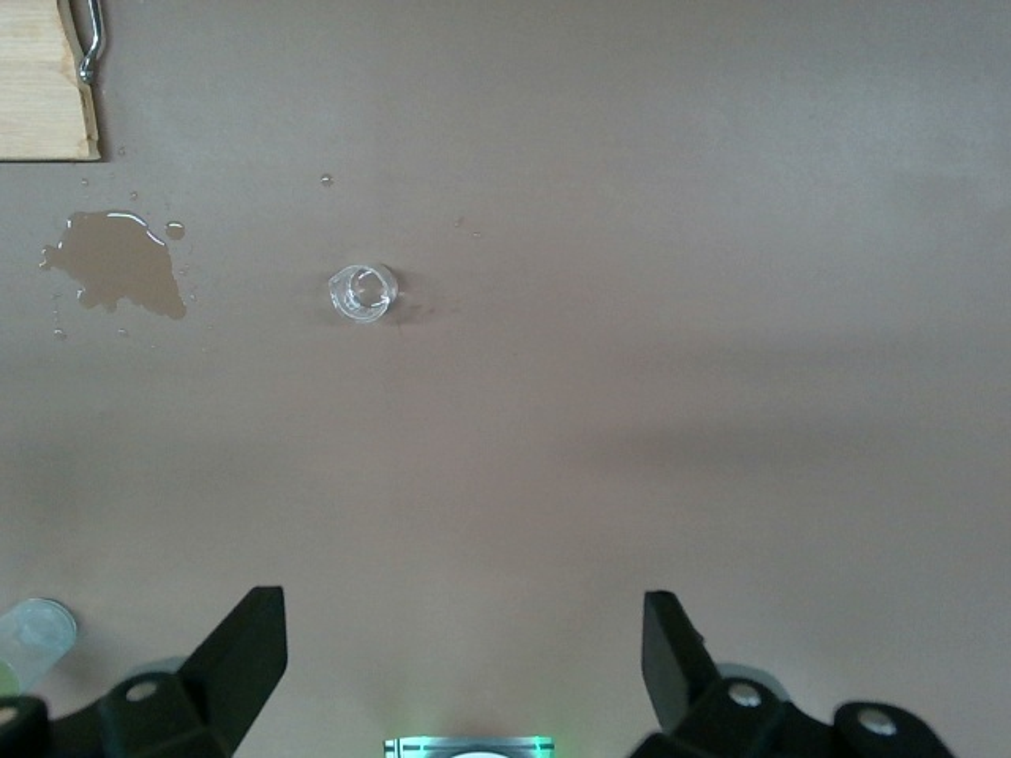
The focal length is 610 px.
width of the cup? (Unit: centimetres) Tell me briefly. The real width of the cup is roughly 6.2 centimeters.
distance from camera to the cup? (Unit: centimetres) Tell me briefly. The distance between the lens and the cup is 57.2 centimeters.
